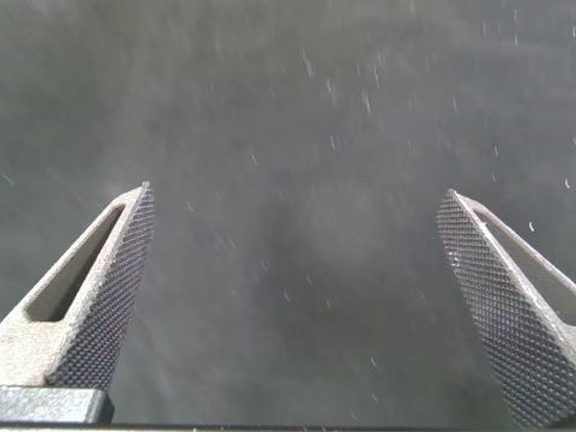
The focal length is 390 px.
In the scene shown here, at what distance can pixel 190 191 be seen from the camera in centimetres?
21.5

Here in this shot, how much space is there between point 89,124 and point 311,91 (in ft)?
0.449

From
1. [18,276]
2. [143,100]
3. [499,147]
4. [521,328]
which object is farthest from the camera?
[499,147]

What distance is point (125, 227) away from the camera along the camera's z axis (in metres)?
0.107

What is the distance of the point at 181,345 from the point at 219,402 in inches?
1.25

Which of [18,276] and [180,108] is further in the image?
[180,108]

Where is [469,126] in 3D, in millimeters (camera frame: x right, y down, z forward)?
(118, -58, 259)

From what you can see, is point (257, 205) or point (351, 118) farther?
point (351, 118)

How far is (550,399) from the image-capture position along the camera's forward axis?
0.083 meters

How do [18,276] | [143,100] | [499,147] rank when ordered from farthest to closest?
[499,147] > [143,100] > [18,276]

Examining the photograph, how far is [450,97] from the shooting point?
26.6 cm

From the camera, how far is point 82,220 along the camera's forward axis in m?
0.200

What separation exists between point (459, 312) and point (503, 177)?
0.309ft

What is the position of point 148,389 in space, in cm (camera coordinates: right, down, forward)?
(-6.5, 8.0, 17.6)

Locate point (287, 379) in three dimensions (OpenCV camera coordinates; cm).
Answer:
(0.0, 7.8, 18.6)

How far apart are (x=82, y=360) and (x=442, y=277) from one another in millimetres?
187

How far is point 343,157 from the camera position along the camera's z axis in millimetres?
237

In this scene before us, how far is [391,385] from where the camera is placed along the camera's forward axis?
19.1 cm

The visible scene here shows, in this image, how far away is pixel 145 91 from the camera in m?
0.235

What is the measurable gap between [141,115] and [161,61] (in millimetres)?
43

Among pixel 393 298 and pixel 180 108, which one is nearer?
pixel 393 298

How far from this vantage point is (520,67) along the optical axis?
0.933ft

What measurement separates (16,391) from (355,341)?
158 millimetres
